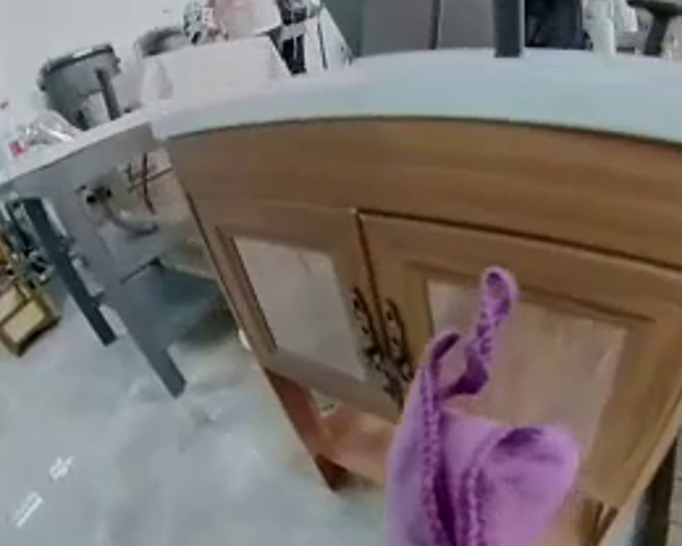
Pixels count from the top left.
What distance is the sink cabinet at pixel (612, 311) from the camera at? (in centimeters)

24.0 centimetres

Straight-line distance, the spot at (255, 106) to the sink cabinet at pixel (612, 311)? (in centimeters)

35.9 centimetres

The spot at (358, 395) — depth? (in centimeters)

53.8 centimetres

Camera distance of the spot at (284, 405)? (in centimeters)

73.1 centimetres

From this vantage point, how far off is the spot at (255, 106)? (in centimeters)

38.6 centimetres

